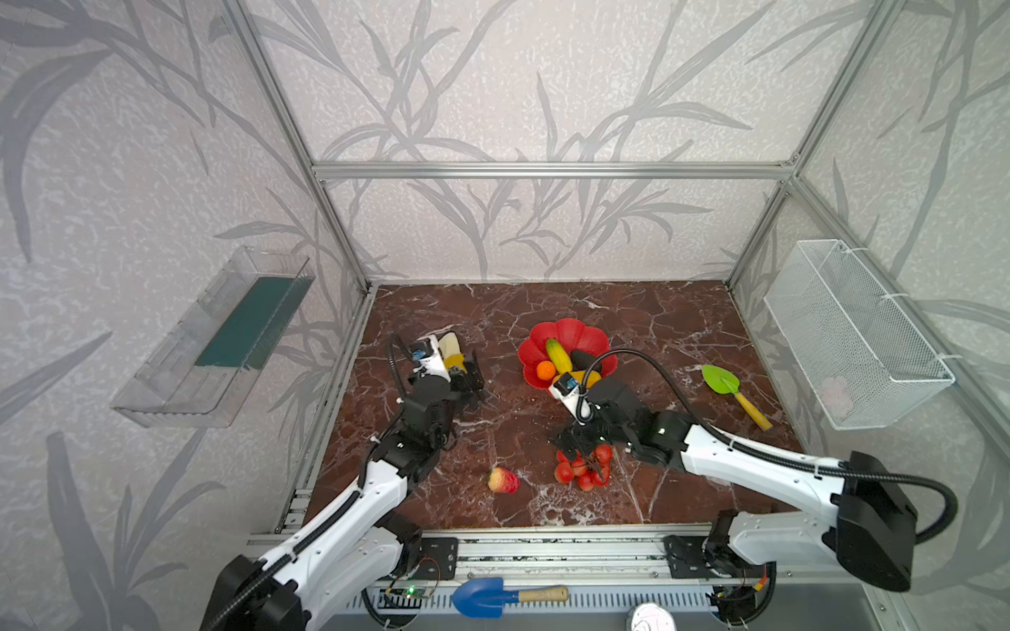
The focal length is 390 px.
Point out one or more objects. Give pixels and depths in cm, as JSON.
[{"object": "green circuit board", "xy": [404, 595], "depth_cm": 72.3}, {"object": "white wire mesh basket", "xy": [881, 374], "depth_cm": 61.4}]
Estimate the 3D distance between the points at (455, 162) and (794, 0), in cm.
75.3
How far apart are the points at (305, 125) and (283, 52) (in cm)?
14.5
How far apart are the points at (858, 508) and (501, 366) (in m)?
0.766
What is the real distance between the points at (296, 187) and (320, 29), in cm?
34.5
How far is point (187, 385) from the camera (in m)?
0.635
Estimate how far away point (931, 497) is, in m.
0.420
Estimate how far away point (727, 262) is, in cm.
122.6
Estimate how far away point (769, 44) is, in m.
0.785
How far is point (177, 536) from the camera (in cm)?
62.9
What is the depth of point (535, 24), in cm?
75.3
